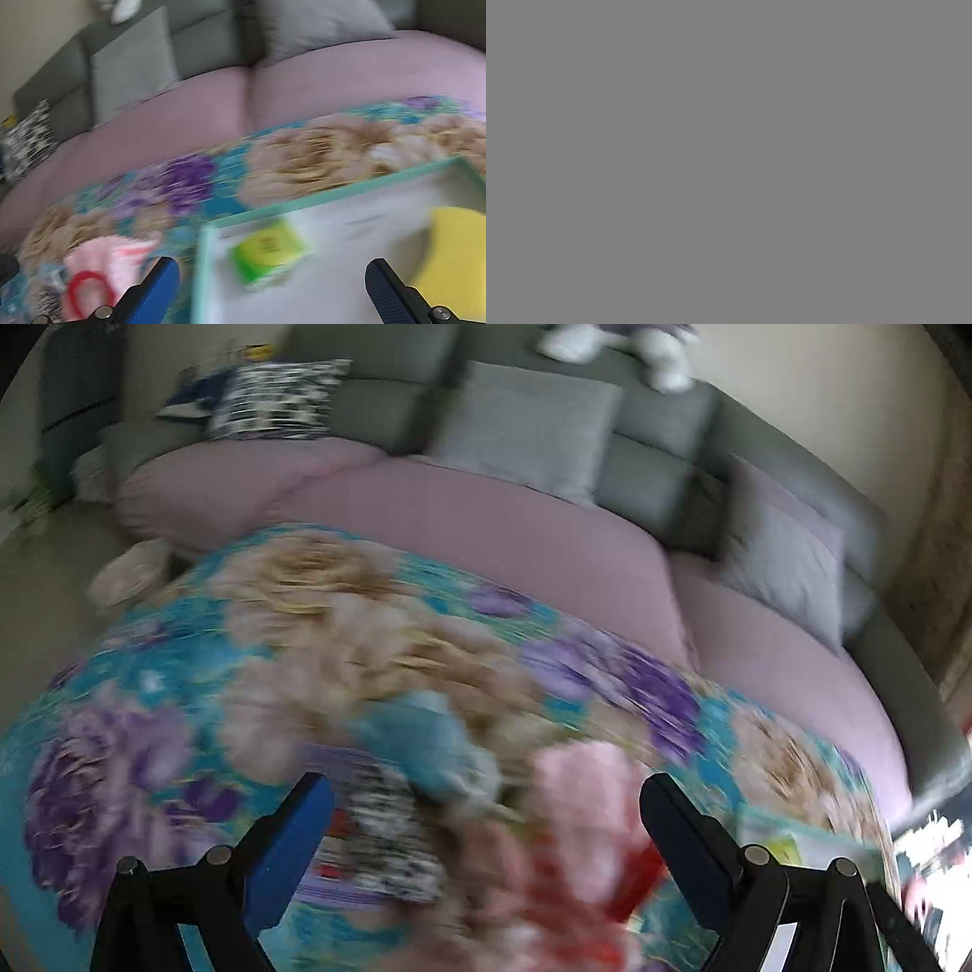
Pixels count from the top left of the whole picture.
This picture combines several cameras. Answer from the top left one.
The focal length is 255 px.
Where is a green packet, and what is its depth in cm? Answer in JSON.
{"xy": [270, 255], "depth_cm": 21.5}
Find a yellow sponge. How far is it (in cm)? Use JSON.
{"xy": [462, 252], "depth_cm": 15.0}
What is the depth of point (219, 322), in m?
0.205
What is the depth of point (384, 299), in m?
0.087
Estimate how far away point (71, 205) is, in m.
0.437
